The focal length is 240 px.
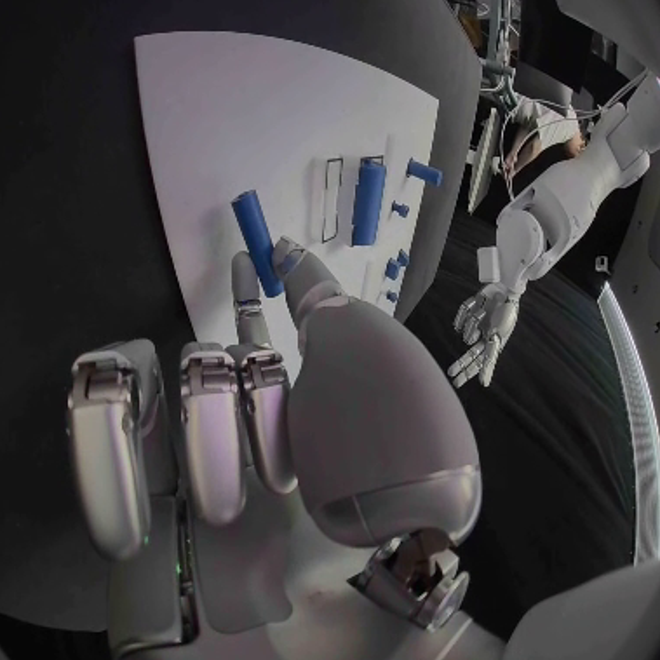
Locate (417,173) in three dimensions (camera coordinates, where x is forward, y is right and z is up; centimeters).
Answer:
(25.8, 11.2, 15.5)

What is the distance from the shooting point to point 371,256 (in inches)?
11.65

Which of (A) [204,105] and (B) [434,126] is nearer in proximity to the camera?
(A) [204,105]

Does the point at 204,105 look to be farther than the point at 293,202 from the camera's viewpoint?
No

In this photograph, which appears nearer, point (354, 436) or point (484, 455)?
point (354, 436)

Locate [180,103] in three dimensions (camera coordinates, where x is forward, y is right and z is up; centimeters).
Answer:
(7.4, -6.8, 8.5)

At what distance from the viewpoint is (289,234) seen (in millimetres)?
171

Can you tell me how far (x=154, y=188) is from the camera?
3.34 inches

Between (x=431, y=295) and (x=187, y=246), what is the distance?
131.4cm

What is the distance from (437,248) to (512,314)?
0.387m

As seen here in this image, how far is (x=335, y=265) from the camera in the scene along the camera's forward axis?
0.238 meters

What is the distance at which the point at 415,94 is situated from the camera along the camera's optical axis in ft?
0.734

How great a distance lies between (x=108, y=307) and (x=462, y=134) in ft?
2.296

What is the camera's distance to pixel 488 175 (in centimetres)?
158.6

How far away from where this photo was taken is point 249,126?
0.356 ft

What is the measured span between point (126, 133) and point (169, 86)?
0.026 metres

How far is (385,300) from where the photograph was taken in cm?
41.3
